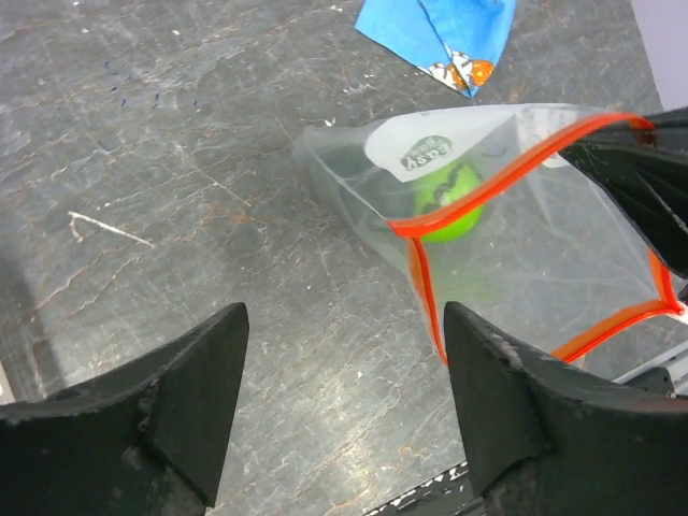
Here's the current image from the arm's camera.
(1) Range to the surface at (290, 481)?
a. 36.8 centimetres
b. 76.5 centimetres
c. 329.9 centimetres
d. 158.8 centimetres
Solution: a
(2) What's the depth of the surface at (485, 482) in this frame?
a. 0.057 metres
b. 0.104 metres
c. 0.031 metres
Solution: b
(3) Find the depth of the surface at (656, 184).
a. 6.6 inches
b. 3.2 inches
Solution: a
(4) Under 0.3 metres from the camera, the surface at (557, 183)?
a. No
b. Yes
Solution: a
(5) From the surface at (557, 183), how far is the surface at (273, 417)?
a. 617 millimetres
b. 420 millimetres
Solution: b
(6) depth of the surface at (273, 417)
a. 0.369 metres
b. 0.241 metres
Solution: a
